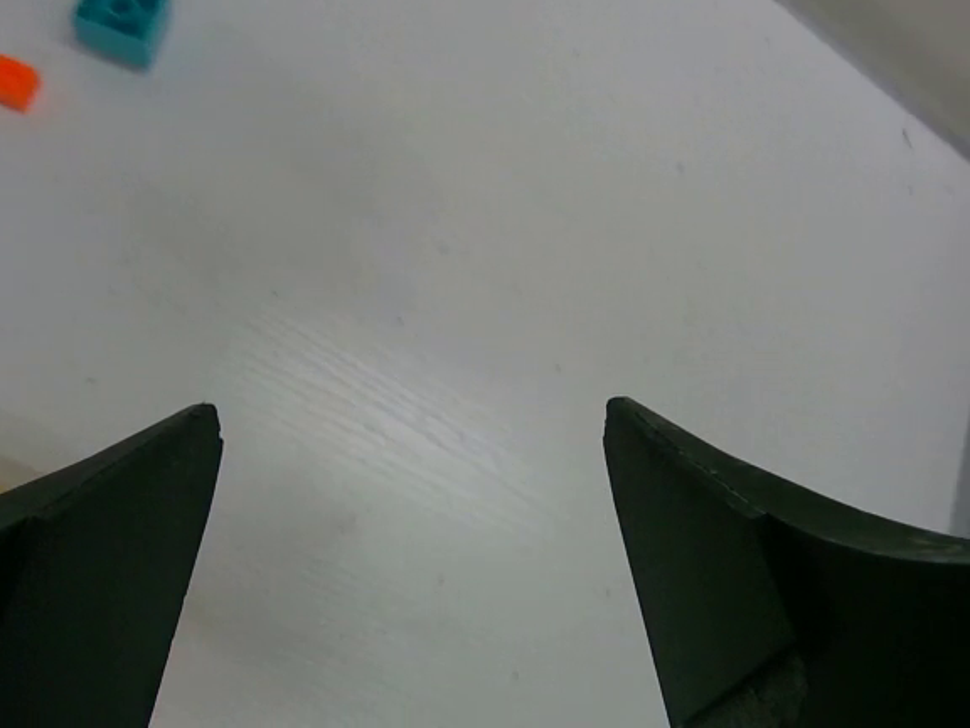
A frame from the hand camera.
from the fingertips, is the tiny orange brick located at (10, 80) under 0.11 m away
No

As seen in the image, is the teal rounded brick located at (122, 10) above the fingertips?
Yes.

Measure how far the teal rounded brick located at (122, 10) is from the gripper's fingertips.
Something like 9.8 in.

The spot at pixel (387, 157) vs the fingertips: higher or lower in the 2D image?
The spot at pixel (387, 157) is higher in the 2D image.

